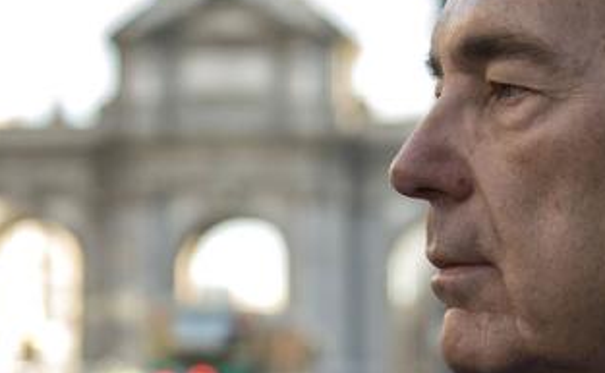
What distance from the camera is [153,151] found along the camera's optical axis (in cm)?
7620

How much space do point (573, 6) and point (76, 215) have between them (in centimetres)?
7700

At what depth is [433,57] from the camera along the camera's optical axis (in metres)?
2.01

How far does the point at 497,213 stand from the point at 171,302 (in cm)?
6313

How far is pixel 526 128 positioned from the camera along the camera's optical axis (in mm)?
1807

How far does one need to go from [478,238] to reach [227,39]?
75776mm

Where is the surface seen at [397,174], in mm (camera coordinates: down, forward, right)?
(-11, 1860, 86)

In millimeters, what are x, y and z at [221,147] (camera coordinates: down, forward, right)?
(-1434, 75634, -3011)

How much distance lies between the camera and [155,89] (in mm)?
77081

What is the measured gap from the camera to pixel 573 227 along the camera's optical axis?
1770 mm

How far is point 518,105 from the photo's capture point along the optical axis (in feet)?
5.96

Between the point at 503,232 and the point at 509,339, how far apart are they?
95mm

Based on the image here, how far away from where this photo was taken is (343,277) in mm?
75676

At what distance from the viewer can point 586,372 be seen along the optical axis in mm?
1796

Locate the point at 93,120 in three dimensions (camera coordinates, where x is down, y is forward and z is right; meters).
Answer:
(-2.54, 78.89, -8.07)

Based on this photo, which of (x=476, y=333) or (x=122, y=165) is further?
(x=122, y=165)

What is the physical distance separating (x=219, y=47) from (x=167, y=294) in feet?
32.8

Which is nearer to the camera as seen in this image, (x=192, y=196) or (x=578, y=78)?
(x=578, y=78)

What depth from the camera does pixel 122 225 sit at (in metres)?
76.4

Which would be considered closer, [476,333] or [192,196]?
[476,333]

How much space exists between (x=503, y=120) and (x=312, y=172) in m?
73.8
